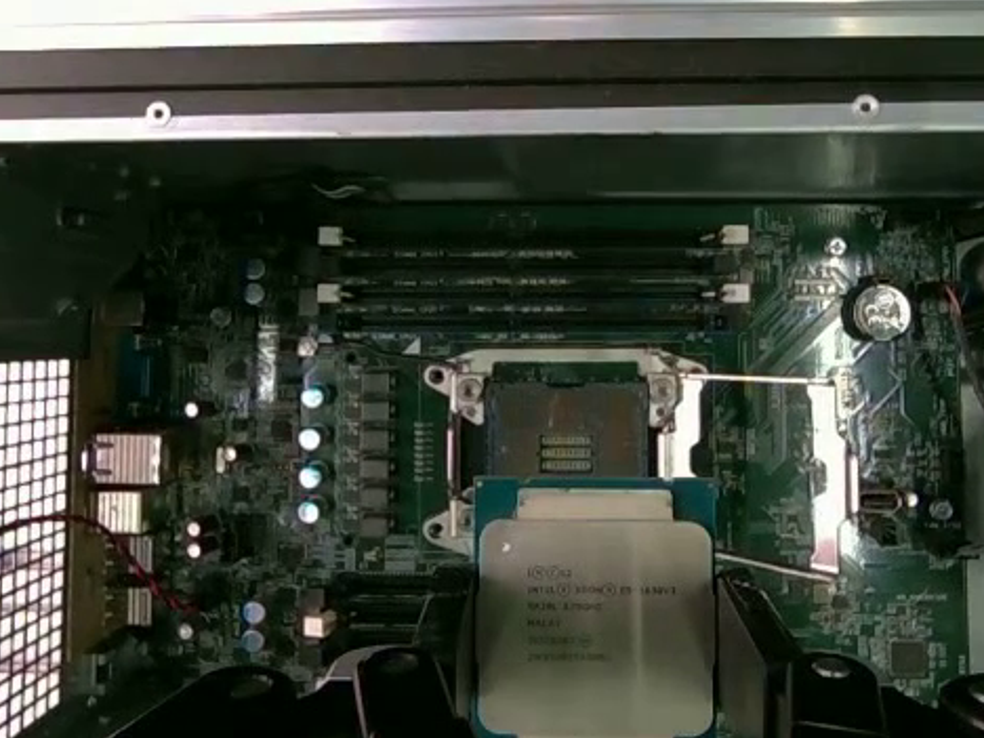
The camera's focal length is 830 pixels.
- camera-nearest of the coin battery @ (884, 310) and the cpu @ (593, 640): the cpu
